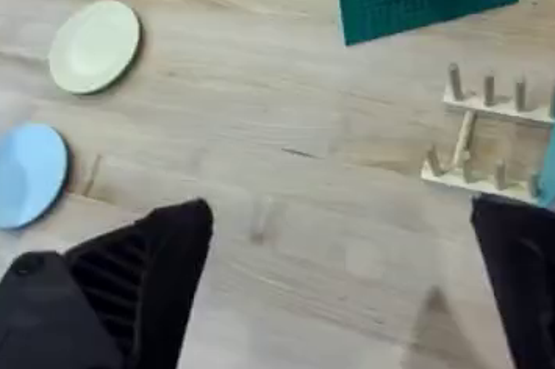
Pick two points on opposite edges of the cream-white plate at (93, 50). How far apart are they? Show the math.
Physical size ≈ 11.5 cm
Edge pixels: (57, 84), (131, 10)
Apparent size = √((131 - 57)² + (84 - 10)²) = 105 px
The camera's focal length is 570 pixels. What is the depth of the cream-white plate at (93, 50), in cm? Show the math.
Distance = focal length · physical size / apparent size = 570 · 11.5 / 105 = 62.4 cm
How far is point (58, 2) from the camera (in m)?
0.68
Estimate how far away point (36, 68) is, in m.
0.65
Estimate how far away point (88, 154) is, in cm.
59.1
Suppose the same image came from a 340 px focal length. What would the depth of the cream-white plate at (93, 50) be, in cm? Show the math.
Distance = focal length · physical size / apparent size = 340 · 11.5 / 105 = 37.2 cm
